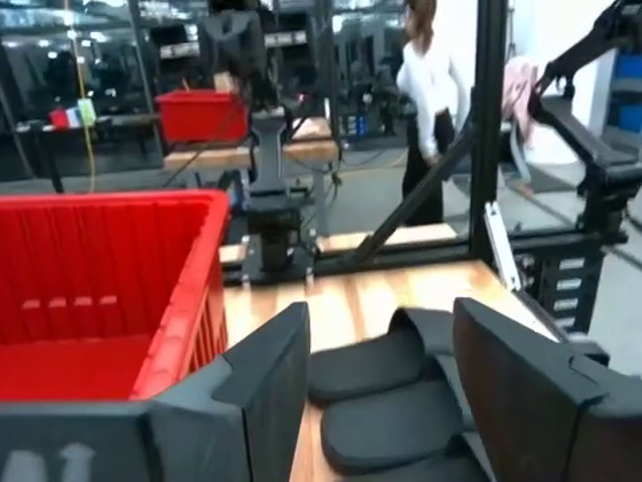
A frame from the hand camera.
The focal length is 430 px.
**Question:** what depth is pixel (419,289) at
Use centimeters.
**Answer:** 69.1 cm, roughly.

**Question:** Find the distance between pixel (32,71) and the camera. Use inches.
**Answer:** 174.3 in, roughly.

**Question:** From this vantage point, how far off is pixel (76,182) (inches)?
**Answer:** About 177.7 in.

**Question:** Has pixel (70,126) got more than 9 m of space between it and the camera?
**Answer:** no

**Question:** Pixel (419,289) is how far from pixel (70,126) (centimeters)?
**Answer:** It comes to 425.0 cm.

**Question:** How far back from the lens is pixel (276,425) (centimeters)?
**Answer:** I'd say 7.1 cm.

